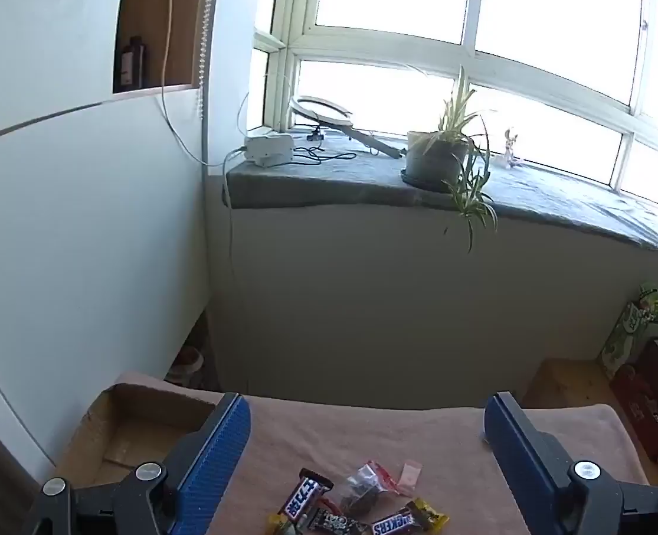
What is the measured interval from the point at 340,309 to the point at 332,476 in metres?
0.52

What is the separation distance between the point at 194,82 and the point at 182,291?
44.0 centimetres

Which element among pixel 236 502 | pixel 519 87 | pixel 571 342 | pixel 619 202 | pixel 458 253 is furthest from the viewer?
pixel 519 87

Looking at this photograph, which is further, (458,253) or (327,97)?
(327,97)

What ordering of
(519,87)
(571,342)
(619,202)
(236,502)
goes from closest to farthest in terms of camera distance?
(236,502) → (571,342) → (619,202) → (519,87)

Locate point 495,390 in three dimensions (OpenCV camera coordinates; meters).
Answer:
(0.504, 0.370, 0.970)

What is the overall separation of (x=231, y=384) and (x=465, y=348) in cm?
70.3

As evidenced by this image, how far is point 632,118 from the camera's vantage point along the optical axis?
3.817ft

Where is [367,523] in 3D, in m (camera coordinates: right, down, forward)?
(0.035, 0.273, 0.315)

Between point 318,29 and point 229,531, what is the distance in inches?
59.98

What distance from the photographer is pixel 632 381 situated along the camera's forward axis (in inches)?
27.28

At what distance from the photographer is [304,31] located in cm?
121.3

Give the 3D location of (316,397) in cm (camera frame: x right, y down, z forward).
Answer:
(-4.3, 38.2, 101.8)

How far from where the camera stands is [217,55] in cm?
66.5

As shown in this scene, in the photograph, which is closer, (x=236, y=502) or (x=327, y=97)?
(x=236, y=502)

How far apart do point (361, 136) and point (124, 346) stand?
89.4cm

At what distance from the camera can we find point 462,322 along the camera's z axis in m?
0.86

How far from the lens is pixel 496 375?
0.94 metres

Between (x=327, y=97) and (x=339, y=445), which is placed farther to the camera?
(x=327, y=97)

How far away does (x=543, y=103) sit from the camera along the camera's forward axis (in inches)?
49.25

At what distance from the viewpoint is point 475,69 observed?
1214mm

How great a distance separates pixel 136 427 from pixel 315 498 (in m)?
0.25

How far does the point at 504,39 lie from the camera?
3.823 feet
